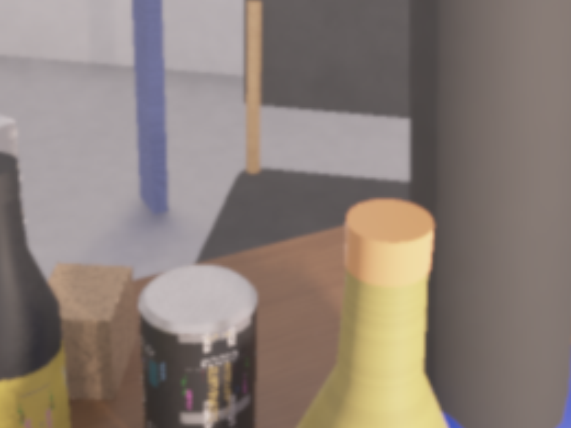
Operator: Can you tell me whether the spot at pixel (x=484, y=86) or the bottle seen at (x=9, y=363) is closer to the camera?
Robot: The spot at pixel (x=484, y=86), it seems.
Operator: Range to the box seen at (x=95, y=325)?
Robot: It's about 0.701 metres away.
Operator: By what amount is the spot at pixel (x=306, y=16) deeper than the spot at pixel (x=3, y=279)?
Robot: Estimated 1.332 metres.
Operator: Can you measure the bottle seen at (x=9, y=363) to the can seen at (x=198, y=365)?
Robot: Around 0.118 metres.
Operator: how far away is the can seen at (x=198, y=365) from the camera in this shot
Robot: Roughly 0.632 metres from the viewpoint.
Operator: What depth would a depth sensor at the camera report for the spot at pixel (x=108, y=319)?
Robot: Estimated at 0.700 metres.
Operator: Tell me the distance from the viewpoint to the spot at pixel (x=460, y=137).
Robot: 0.443 metres, roughly.
